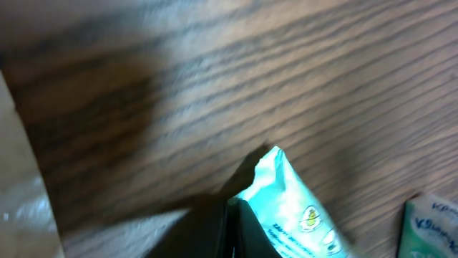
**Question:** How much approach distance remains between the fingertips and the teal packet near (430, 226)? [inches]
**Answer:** Roughly 1.7 in.

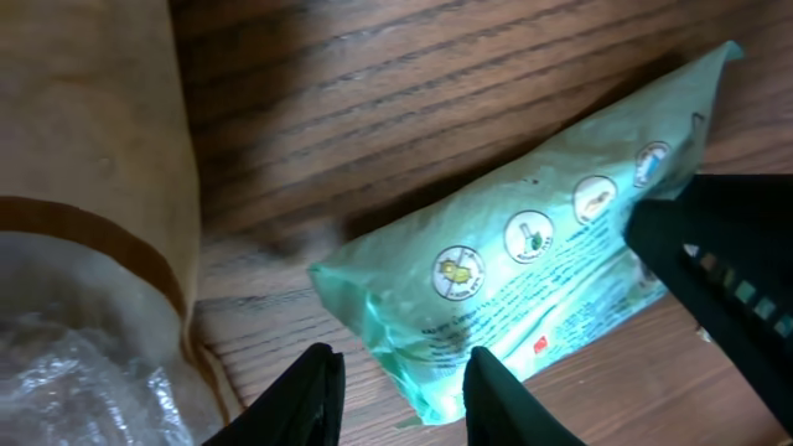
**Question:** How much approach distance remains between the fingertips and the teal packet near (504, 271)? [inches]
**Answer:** Roughly 0.5 in.

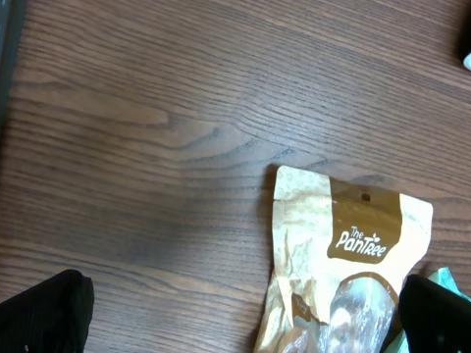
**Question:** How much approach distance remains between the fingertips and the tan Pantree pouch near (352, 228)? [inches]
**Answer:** Roughly 4.9 in.

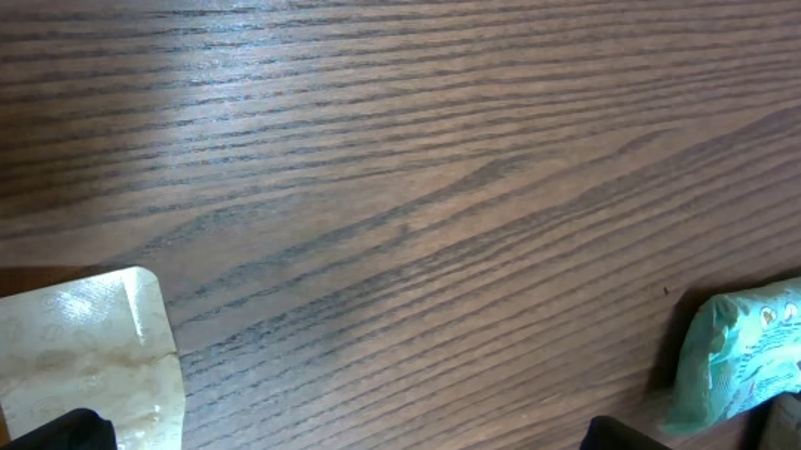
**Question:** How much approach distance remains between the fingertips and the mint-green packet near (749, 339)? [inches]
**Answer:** Roughly 4.7 in.

